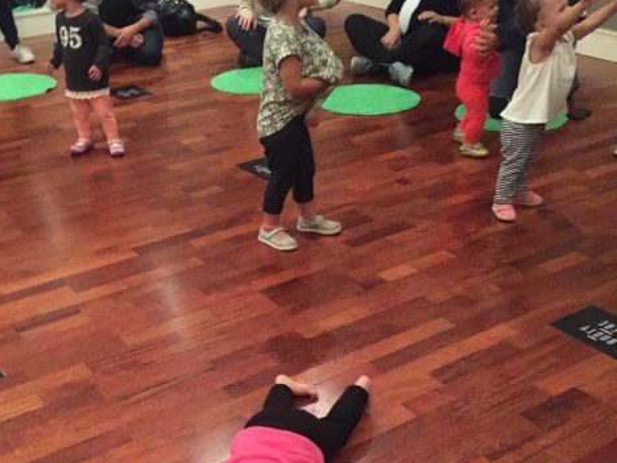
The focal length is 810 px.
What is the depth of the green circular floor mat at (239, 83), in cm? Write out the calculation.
Edge pixels: (210, 81), (262, 81)
Physical size ≈ 32.2 cm
Apparent size = 262 - 210 = 52 px
Distance = focal length × physical size / apparent size = 810 × 32.2 / 52 = 501.6 cm
